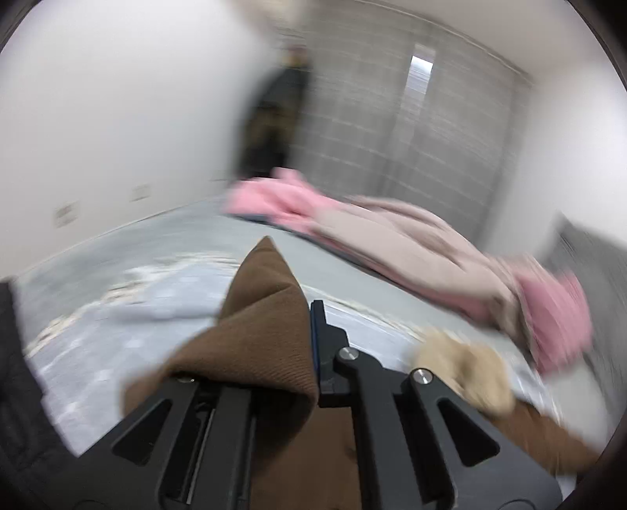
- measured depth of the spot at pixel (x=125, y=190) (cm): 99
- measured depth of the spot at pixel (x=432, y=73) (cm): 159
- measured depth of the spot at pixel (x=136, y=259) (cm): 40
